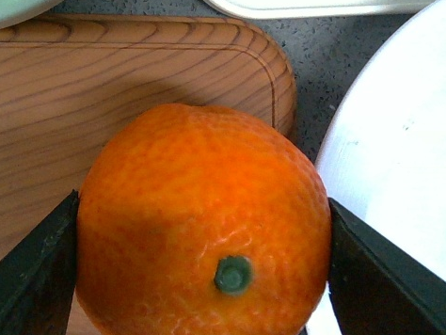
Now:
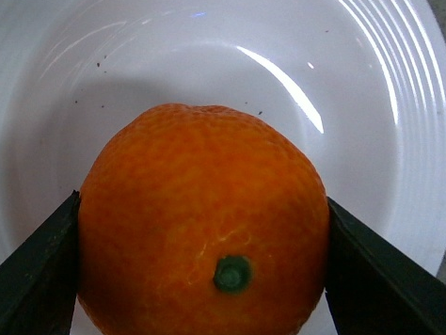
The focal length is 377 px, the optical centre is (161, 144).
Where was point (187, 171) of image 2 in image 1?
moved
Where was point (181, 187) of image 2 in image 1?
moved
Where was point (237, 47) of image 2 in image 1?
out of view
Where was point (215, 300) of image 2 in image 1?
moved
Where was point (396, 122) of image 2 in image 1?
out of view
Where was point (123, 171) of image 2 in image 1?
moved
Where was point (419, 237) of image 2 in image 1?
out of view
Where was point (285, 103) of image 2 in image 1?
out of view
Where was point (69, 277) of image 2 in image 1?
on the gripper
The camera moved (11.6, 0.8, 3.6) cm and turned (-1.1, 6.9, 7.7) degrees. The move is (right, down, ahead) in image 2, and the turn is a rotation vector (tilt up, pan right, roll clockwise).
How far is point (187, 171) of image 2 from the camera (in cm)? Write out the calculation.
Match in image 1: it moved, so can't triangulate
Depth ≈ 8.0 cm
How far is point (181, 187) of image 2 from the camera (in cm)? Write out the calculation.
Match in image 1: it moved, so can't triangulate
Depth ≈ 7.9 cm
